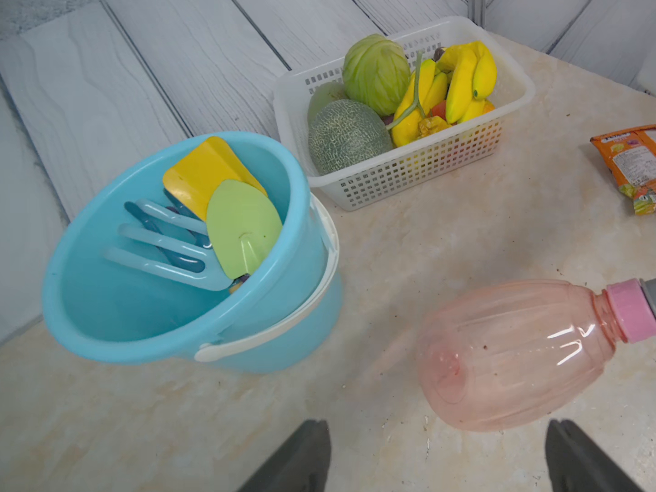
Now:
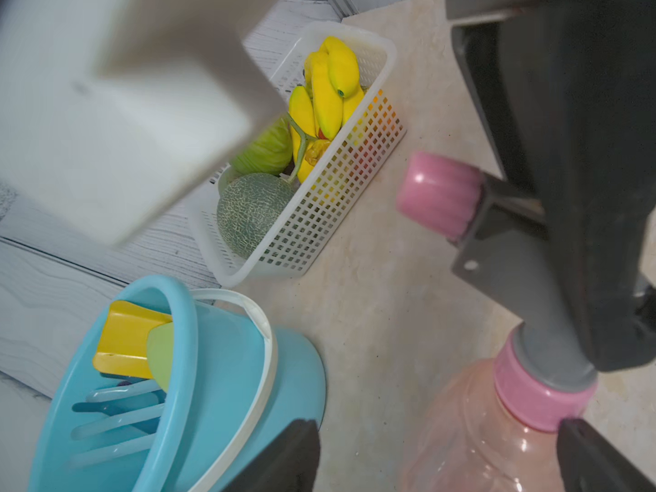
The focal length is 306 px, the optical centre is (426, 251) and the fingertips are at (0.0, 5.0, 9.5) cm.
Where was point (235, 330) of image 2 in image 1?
[311, 227]
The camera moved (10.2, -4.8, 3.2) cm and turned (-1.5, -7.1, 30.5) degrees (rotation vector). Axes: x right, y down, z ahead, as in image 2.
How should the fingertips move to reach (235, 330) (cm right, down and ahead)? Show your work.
In image 1: (311, 227)
Lens distortion: small
Without the rotation = (311, 227) rotated by (1.5, 7.1, -30.5) degrees = (352, 270)
Shift in x = 352 - 235 = 117 px
Pixels from centre = 352 - 426 = -74 px
Depth = (focal length * move right - pixels from centre * move ahead) / shift = (306 * 10.2 - (-74) * 3.2) / 117 = (3121.2 - (-236.8)) / 117 = 3358 / 117 = 28.7 cm
Right of the camera ≈ -18.0 cm
Down from the camera ≈ 6.9 cm
Offset = (right, down, depth) - fingertips = (-18.0, 6.9, 28.7) - (0.0, 5.0, 9.5) = (-18.0, 1.9, 19.2) cm
Between the fingers? no
